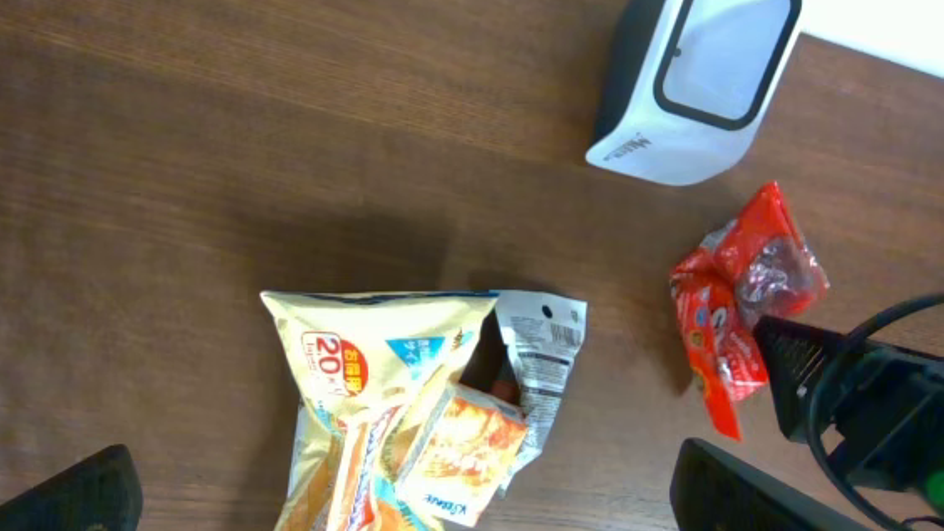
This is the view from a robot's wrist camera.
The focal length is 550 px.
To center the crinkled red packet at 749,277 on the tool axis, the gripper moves 223 millimeters right and 82 millimeters down.
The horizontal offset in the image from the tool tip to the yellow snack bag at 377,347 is 17 millimeters left.
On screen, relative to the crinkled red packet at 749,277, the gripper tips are lower.
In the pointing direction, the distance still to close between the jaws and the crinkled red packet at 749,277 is 251 millimeters.
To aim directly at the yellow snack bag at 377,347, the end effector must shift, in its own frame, down.
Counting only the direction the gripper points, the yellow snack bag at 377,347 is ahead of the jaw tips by 169 millimeters.
